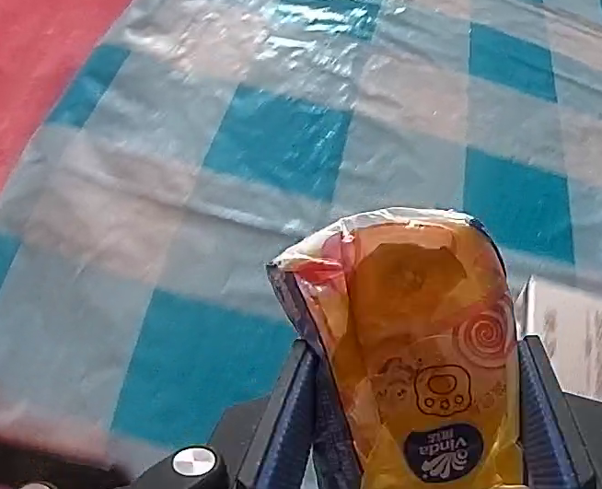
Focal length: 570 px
depth of the point at (270, 212):
8.8 inches.
lens-to-point at (57, 304) distance:
7.5 inches.
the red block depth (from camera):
Not in the image.
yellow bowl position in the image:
Not in view.
Distance (the point at (148, 340), the tabletop @ (279, 90)):
5.3 inches.
